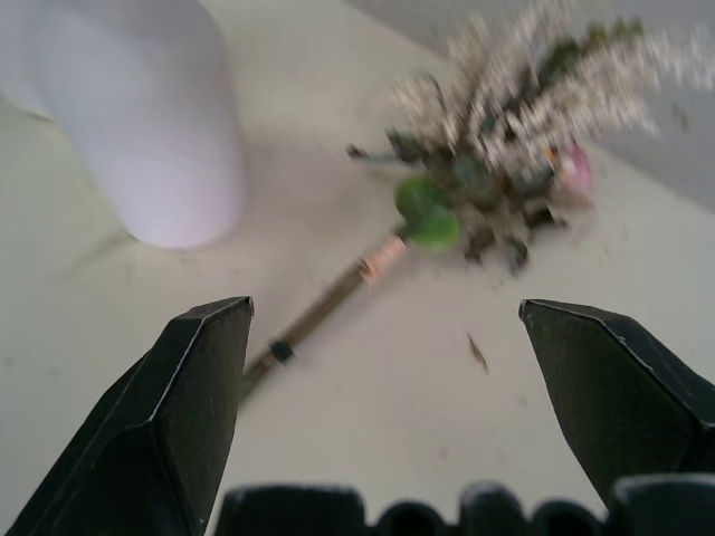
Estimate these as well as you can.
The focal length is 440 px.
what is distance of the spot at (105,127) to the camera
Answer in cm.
It's 17 centimeters away.
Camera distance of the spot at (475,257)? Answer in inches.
Roughly 10 inches from the viewpoint.
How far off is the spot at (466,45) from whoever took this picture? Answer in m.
About 0.25 meters from the camera.
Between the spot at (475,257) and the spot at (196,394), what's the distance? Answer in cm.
Around 21 centimeters.
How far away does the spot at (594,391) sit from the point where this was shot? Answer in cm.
The depth is 8 centimeters.
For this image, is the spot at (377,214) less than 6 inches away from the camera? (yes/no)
no
